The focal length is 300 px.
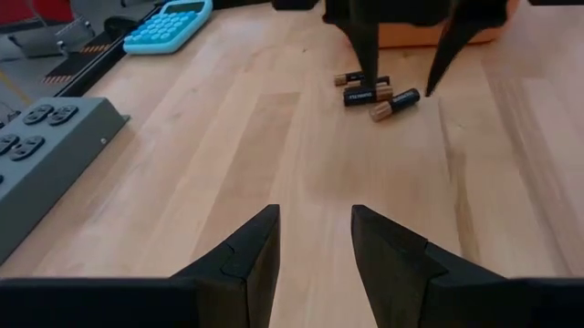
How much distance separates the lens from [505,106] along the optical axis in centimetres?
25.7

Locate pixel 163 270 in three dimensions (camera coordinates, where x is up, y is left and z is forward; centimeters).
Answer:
(-7.8, 9.9, 22.2)

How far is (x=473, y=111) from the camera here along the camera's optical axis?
0.260m

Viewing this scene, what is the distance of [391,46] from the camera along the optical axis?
0.354 m

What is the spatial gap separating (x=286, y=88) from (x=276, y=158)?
10.9cm

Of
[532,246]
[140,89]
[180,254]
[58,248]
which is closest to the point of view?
[532,246]

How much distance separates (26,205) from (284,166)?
0.793 feet

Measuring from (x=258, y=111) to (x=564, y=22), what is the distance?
34.4 centimetres

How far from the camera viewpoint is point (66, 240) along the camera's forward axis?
0.863ft

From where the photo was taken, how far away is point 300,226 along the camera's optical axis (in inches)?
8.75

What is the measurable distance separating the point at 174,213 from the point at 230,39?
32.1cm

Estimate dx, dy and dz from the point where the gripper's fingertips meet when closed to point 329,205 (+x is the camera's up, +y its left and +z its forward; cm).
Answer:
(-1.1, -1.7, 11.9)

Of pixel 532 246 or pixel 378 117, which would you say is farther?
pixel 378 117

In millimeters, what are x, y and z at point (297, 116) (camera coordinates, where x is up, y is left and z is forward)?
(53, -3, 307)

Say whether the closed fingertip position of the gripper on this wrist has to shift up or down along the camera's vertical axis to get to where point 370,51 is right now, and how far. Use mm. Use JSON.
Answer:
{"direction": "up", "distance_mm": 108}

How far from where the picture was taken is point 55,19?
322.6cm

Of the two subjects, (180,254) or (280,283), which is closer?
(280,283)

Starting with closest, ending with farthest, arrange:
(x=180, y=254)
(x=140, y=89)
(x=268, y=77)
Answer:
(x=180, y=254), (x=268, y=77), (x=140, y=89)

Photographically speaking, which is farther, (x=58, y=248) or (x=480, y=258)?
(x=58, y=248)

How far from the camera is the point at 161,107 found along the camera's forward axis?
377 mm

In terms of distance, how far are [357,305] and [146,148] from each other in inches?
10.69

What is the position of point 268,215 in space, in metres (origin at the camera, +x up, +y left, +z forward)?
(-0.015, 0.008, 0.094)

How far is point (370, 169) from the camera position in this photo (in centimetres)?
24.4

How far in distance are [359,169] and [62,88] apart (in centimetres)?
45.4

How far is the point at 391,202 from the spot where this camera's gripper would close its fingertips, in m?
0.126

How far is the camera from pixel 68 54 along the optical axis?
3.306 meters

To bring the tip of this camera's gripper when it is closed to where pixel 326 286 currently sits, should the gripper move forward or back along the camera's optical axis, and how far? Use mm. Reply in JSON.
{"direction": "forward", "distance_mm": 80}
